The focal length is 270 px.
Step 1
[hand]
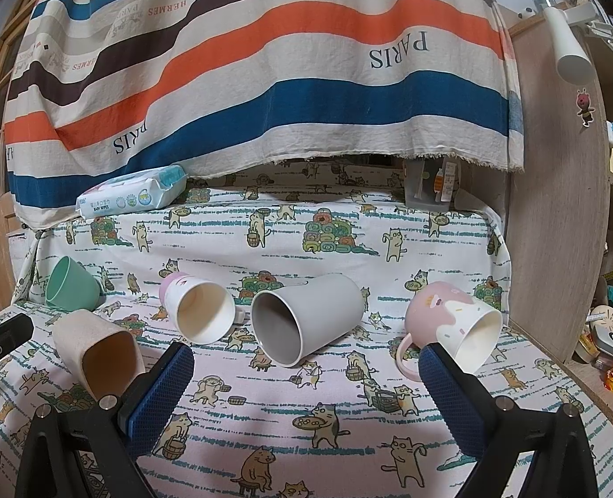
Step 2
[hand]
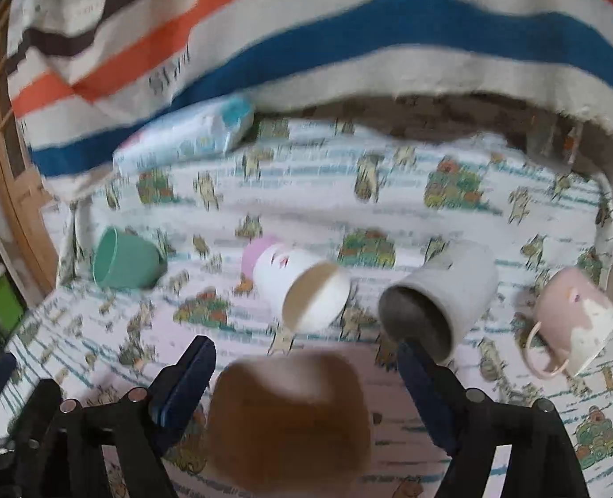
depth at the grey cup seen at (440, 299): 0.178 m
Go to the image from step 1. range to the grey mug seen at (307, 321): 0.248 m
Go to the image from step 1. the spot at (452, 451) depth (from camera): 0.148 m
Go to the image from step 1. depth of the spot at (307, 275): 0.401 m
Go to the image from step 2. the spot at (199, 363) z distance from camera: 0.085 m
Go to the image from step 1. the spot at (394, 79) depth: 0.341 m
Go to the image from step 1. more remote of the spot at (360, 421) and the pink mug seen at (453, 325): the pink mug seen at (453, 325)
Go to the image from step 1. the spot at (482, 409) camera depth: 0.057 m
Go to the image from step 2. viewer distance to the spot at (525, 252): 0.289 m
